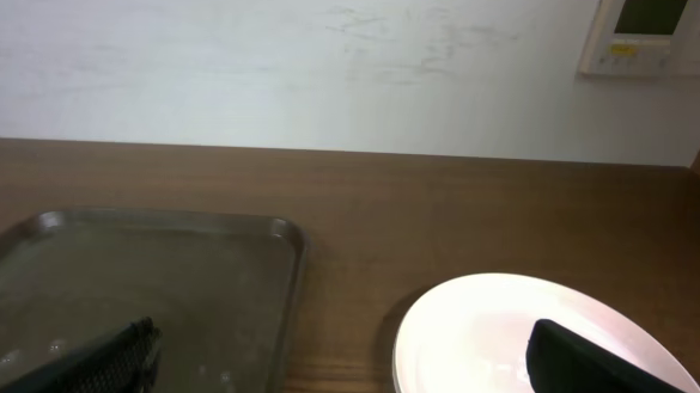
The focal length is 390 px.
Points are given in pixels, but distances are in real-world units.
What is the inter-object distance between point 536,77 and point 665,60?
0.574ft

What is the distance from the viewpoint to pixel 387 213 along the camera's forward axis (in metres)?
0.473

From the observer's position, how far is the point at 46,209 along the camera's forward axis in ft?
1.432

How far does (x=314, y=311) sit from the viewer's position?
32.6 cm

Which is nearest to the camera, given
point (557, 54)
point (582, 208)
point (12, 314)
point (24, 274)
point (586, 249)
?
point (12, 314)

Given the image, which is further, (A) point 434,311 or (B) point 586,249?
(B) point 586,249

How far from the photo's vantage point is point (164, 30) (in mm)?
536

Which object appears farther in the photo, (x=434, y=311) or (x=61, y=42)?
(x=61, y=42)

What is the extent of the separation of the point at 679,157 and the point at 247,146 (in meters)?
0.710

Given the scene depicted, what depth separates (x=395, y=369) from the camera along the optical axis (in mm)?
255

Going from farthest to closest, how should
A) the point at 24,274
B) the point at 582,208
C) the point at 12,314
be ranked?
the point at 582,208, the point at 24,274, the point at 12,314

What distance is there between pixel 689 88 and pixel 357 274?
23.54 inches

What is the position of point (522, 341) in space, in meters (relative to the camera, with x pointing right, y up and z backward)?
(0.133, -0.112, -0.301)

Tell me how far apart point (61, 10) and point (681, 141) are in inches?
37.52

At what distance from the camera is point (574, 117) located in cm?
61.3

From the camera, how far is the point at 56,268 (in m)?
0.353

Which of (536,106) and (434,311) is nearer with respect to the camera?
(434,311)

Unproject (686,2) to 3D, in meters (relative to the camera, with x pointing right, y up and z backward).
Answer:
(0.446, 0.257, -0.522)

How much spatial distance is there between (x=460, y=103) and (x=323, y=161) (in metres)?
0.229

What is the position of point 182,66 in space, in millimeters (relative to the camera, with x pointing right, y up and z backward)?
(-246, 191, -561)

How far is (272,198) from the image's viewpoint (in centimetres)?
48.7

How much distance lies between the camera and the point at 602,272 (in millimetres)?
394

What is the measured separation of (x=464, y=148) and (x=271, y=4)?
0.367 m
